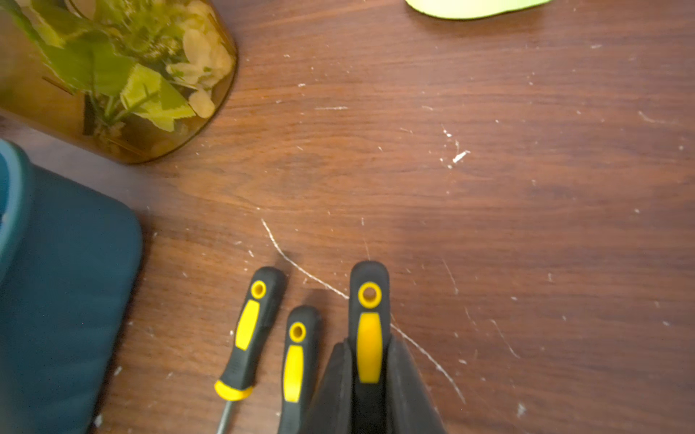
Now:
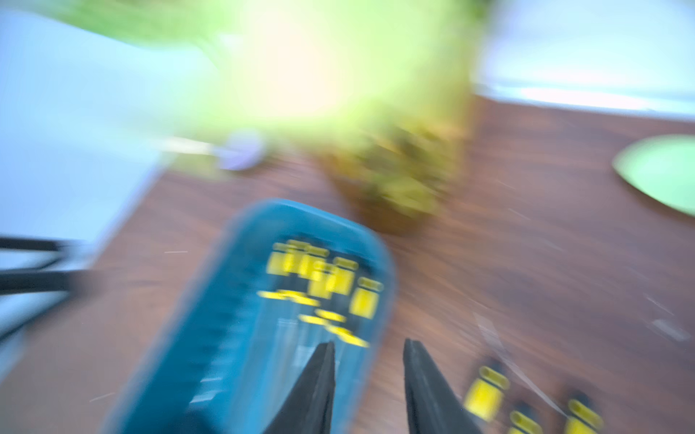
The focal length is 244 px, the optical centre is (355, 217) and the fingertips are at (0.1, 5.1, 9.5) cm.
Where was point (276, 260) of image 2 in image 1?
out of view
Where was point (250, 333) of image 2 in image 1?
out of view
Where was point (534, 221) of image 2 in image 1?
[318, 88]
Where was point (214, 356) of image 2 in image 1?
out of view
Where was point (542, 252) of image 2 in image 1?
[328, 120]
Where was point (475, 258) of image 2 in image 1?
[255, 155]
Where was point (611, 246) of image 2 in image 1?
[399, 87]
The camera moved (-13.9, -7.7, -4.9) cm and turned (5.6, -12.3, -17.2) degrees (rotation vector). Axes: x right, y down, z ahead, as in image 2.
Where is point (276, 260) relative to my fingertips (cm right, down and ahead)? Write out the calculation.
Match in image 1: out of view, so can't triangulate
Depth ≈ 27.8 cm
Right of the camera ≈ -9.0 cm
Down from the camera ≈ 4.5 cm
From the fingertips = (right, down, depth) - fingertips = (-9.0, 4.5, 27.8) - (0.1, 5.1, 9.5) = (-9.1, -0.6, 18.3) cm
Is that point where the fingertips would close? no
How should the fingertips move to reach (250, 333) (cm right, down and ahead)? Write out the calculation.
Match in image 1: out of view, so can't triangulate
Depth ≈ 26.5 cm
Right of the camera ≈ -11.5 cm
Down from the camera ≈ 11.7 cm
From the fingertips = (right, down, depth) - fingertips = (-11.5, 11.7, 26.5) - (0.1, 5.1, 9.5) = (-11.6, 6.6, 17.0) cm
Is that point where the fingertips would close? no
